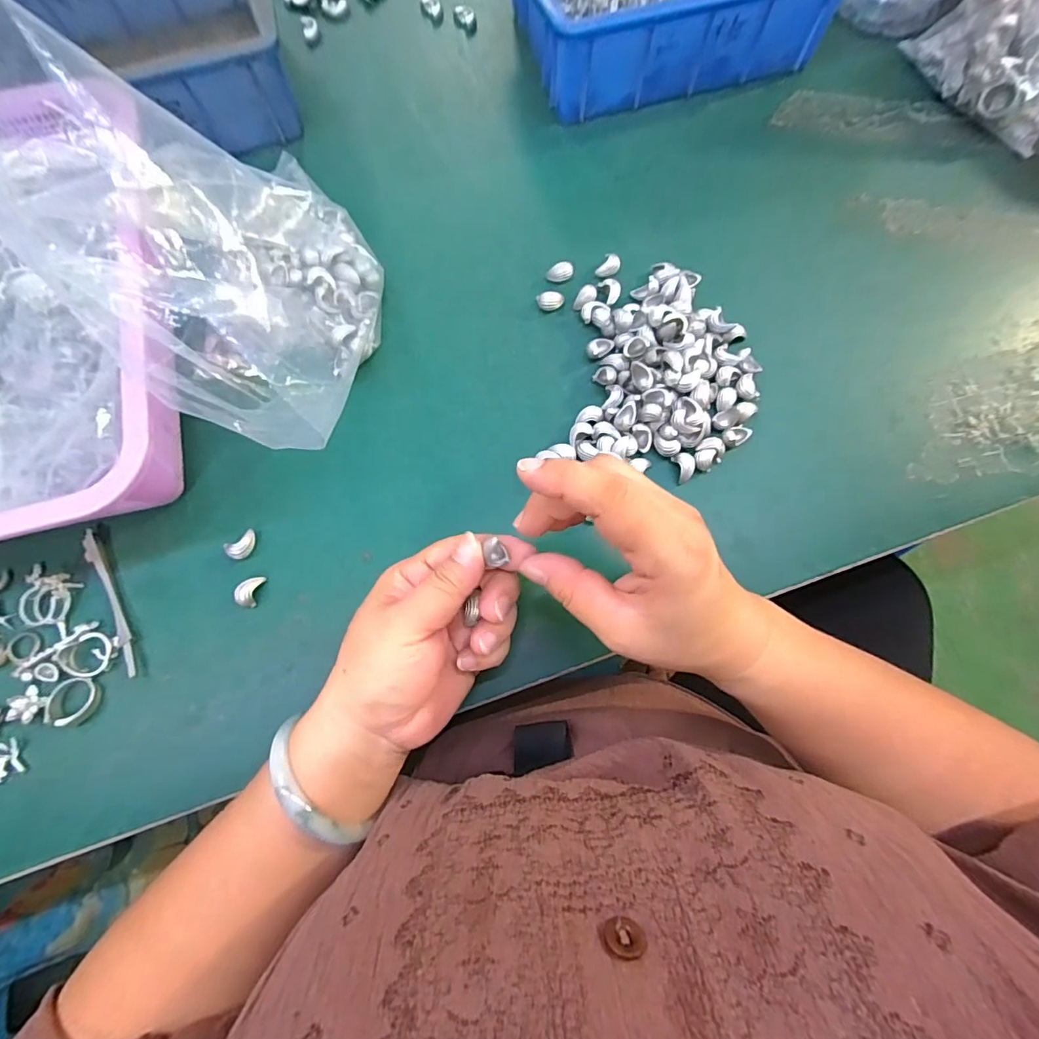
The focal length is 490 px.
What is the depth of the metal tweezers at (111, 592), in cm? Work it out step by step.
Opposite edges: (86, 529), (137, 672)
True size across the line of sight ~ 9.4 cm
Size in the image = sqrt((137 - 86)**2 + (672 - 529)**2) = 152 px
Depth = focal length * true size / size in the image = 490 * 9.4 / 152 = 30.3 cm
